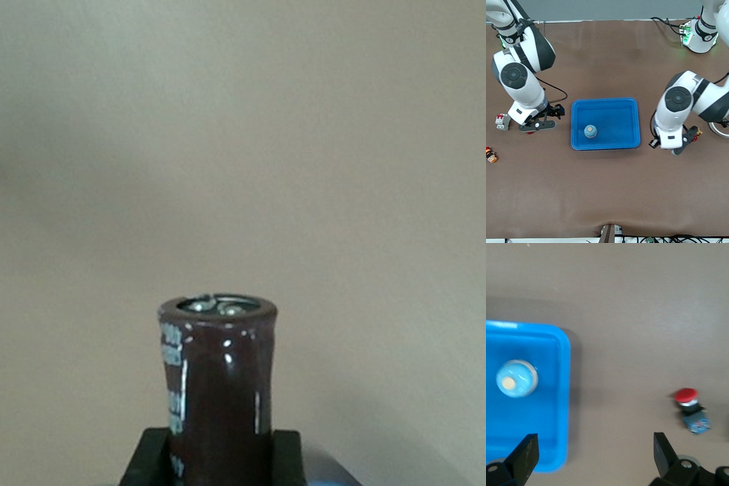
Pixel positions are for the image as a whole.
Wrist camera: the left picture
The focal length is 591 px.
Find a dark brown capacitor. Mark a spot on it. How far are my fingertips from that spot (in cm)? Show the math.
Where the fingertips would meet: at (220, 483), depth ≈ 16.4 cm
Dark brown capacitor: at (217, 422), depth ≈ 14.0 cm
Ahead = object depth - fingertip depth = 14.0 - 16.4 = -2.4 cm
Right of the fingertips ≈ 0.1 cm
Down from the fingertips ≈ -2.4 cm
Straight-line distance = √(ahead² + right² + down²) = √((-2.4)² + 0.1² + (-2.4)²) = 3.4 cm
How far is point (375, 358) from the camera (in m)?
0.33
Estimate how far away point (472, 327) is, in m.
0.33
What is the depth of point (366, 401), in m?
0.34
